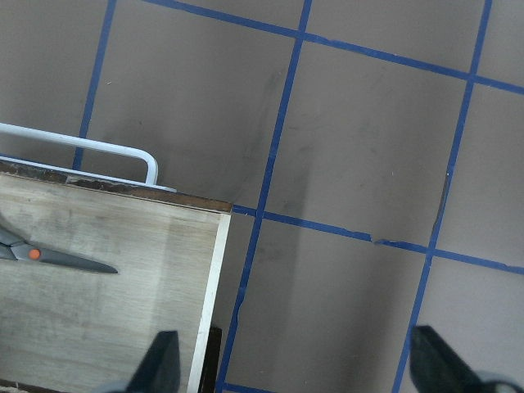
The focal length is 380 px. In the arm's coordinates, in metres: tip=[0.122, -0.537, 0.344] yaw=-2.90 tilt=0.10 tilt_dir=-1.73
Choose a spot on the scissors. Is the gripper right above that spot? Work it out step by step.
Scissors: at (15, 249)
Spot straight below the gripper: (263, 241)
Gap right in the image ~ -0.250 m
Gap up in the image ~ 0.012 m (as if seen from straight overhead; perspective puts the point's pixel below the landing spot)
Image right, in the arm's axes = (cos(yaw), sin(yaw)) = (cos(-2.90), sin(-2.90)) = (-0.971, -0.239)
Image up, in the arm's axes = (-sin(yaw), cos(yaw)) = (0.239, -0.971)
Move = gap right * image right + gap up * image up = -0.250 * (-0.971, -0.239) + 0.012 * (0.239, -0.971) = (0.246, 0.048) m
New position = tip + move = (0.122, -0.537) + (0.246, 0.048) = (0.368, -0.489) m
Distance to move = sqrt(0.246**2 + 0.048**2) = 0.251 m
Lined up (within 0.02 m)? 0.251 >= 0.02, so no
